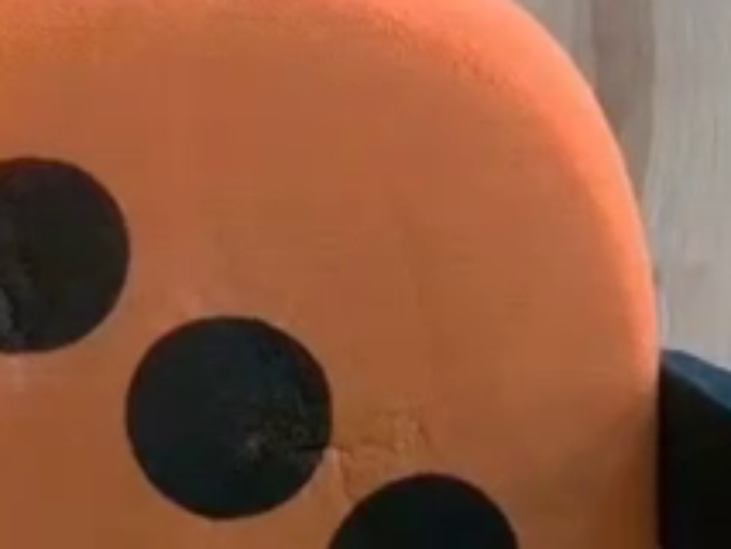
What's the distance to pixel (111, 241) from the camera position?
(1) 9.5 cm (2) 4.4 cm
1
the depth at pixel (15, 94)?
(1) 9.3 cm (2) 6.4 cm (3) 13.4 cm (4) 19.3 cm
1
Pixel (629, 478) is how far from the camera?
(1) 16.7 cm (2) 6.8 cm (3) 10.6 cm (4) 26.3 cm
3
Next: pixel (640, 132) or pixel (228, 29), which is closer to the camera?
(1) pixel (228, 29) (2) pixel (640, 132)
1
